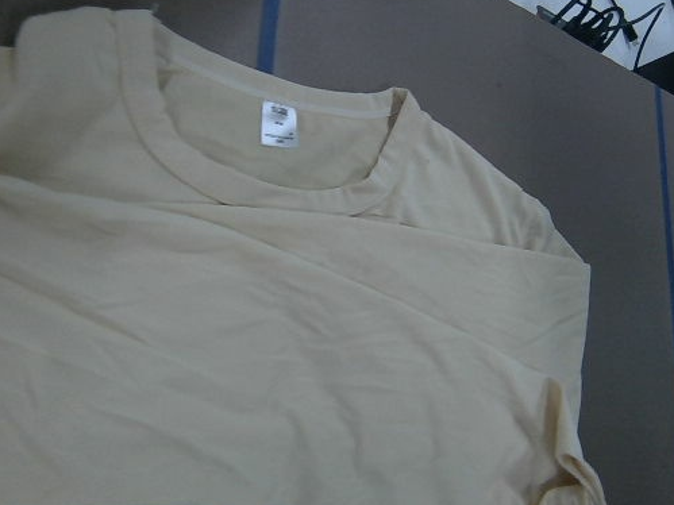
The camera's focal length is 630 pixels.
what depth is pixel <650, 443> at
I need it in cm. ~48.0 cm
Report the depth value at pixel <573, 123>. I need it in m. ~0.501 m
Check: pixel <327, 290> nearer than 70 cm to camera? yes
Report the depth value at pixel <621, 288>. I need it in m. ~0.496 m
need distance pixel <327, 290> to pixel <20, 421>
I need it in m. ~0.156 m
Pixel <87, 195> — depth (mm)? ~285 mm
